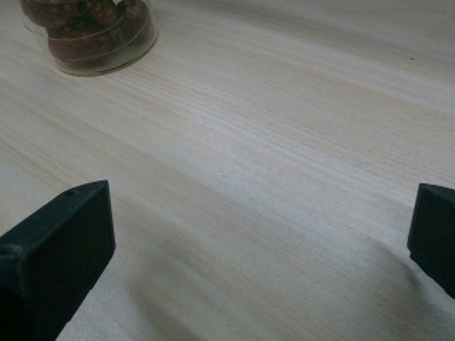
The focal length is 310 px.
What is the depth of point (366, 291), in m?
0.10
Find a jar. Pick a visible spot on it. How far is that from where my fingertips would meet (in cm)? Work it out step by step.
Where the fingertips would meet: pixel (257, 188), depth ≈ 11.2 cm
Jar: pixel (95, 34), depth ≈ 14.9 cm
Ahead = object depth - fingertip depth = 14.9 - 11.2 = 3.7 cm
Right of the fingertips ≈ -7.5 cm
Down from the fingertips ≈ -7.2 cm
Total distance = sqrt(ahead^2 + right^2 + down^2) = sqrt(3.7^2 + (-7.5)^2 + (-7.2)^2) = 11.0 cm
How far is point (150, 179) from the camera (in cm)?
12.6
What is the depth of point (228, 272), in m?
0.10
